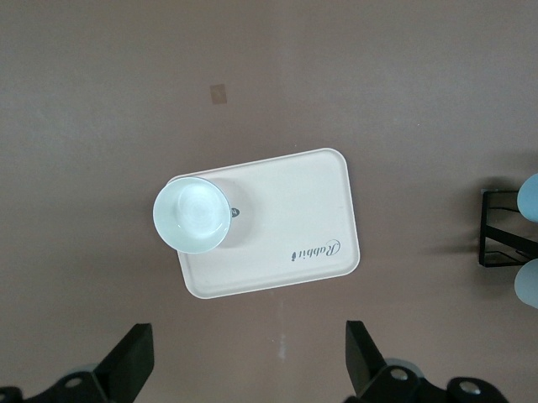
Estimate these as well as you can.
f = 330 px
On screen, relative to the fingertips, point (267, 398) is lower.
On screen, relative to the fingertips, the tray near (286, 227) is higher.
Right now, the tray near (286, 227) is 39.1 centimetres from the gripper tips.
